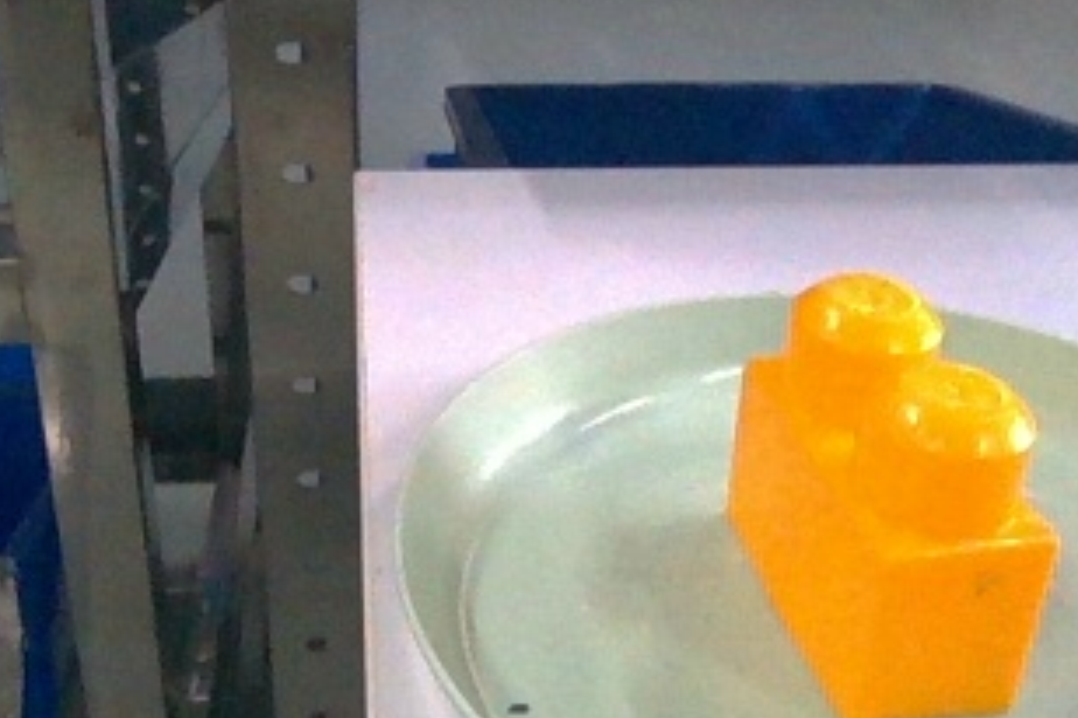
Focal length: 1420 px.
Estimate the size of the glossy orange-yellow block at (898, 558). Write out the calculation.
Real span ≈ 7.7 cm
Edge pixels: (846, 274), (927, 715)
Apparent span = √((927 - 846)² + (715 - 274)²) = 448 px
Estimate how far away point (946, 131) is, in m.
0.905
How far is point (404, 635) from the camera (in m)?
0.255
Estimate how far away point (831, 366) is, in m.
0.240
